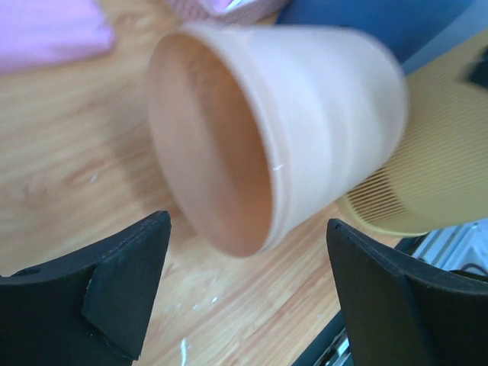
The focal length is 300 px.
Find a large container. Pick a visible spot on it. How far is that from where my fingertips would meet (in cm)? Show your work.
Where the fingertips would meet: at (247, 222), depth ≈ 14.9 cm
Large container: at (271, 118), depth ≈ 21.2 cm
Ahead = object depth - fingertip depth = 21.2 - 14.9 = 6.3 cm
Right of the fingertips ≈ 1.7 cm
Down from the fingertips ≈ -6.6 cm
Straight-line distance = sqrt(ahead^2 + right^2 + down^2) = sqrt(6.3^2 + 1.7^2 + (-6.6)^2) = 9.3 cm
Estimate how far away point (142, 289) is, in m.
0.113
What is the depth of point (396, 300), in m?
0.078
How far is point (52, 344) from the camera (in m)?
0.066
